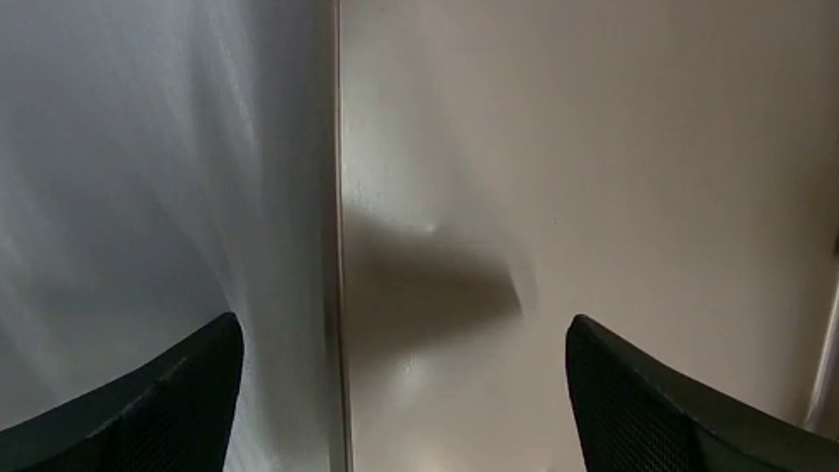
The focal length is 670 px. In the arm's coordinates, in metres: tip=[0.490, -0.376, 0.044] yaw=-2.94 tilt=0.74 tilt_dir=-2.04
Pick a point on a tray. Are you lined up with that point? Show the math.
Tray: pixel (632, 61)
Going straight down, the gripper lands at: (378, 311)
Offset right in the image ~ 0.068 m
Offset up in the image ~ 0.057 m
Image right, in the arm's axes = (cos(yaw), sin(yaw)) = (cos(-2.94), sin(-2.94)) = (-0.980, -0.200)
Image up, in the arm's axes = (-sin(yaw), cos(yaw)) = (0.200, -0.980)
Move = offset right * image right + offset up * image up = 0.068 * (-0.980, -0.200) + 0.057 * (0.200, -0.980) = (-0.055, -0.069) m
Target = tip + move = (0.490, -0.376) + (-0.055, -0.069) = (0.435, -0.445) m
Length of the move = sqrt((-0.055)**2 + (-0.069)**2) = 0.088 m
Lined up (within 0.02 m)? 0.088 >= 0.02, so no
